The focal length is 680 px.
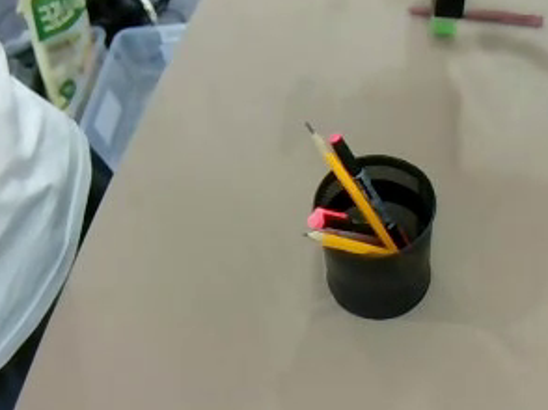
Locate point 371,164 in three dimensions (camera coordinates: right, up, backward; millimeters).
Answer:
(69, 29, -478)

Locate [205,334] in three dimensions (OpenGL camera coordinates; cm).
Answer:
(-5.4, -10.2, -52.8)

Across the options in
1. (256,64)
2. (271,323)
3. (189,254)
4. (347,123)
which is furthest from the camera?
(256,64)

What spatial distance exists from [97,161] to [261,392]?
44.2cm

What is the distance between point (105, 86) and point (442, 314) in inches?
63.04

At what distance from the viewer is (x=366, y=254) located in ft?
1.42

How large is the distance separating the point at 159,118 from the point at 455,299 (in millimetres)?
337

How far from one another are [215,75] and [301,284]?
10.14 inches

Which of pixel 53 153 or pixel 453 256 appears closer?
pixel 453 256

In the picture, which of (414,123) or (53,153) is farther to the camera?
(53,153)

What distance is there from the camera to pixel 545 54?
2.086 ft

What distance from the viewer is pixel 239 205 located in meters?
0.59

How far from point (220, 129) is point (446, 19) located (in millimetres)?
244

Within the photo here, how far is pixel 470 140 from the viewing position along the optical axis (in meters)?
0.59

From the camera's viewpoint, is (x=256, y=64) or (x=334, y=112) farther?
(x=256, y=64)

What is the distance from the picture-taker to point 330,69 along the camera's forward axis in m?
0.66

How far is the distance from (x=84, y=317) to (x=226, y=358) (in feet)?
0.43

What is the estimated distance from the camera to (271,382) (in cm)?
49.7

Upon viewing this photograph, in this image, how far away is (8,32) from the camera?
247.2cm

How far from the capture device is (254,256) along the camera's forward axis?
1.837ft

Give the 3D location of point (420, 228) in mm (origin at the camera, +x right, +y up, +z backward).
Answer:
(104, -16, -474)

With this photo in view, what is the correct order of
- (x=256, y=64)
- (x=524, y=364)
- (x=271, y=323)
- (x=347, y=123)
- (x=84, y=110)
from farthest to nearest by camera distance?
(x=84, y=110) > (x=256, y=64) > (x=347, y=123) > (x=271, y=323) > (x=524, y=364)

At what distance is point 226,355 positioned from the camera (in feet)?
1.69
